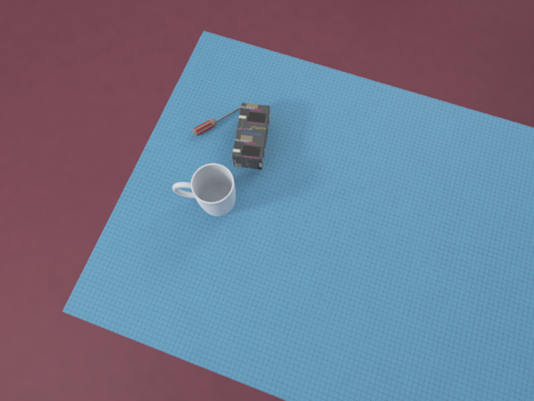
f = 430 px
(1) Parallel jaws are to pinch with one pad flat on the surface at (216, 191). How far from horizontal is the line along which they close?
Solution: About 90°
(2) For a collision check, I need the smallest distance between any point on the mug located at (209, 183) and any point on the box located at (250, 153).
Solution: About 1.5 inches
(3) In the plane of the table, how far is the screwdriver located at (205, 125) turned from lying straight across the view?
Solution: About 32°
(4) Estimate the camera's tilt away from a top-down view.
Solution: About 19°
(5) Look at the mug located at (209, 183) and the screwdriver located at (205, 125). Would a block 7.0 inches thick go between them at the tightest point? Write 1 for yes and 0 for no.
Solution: 0
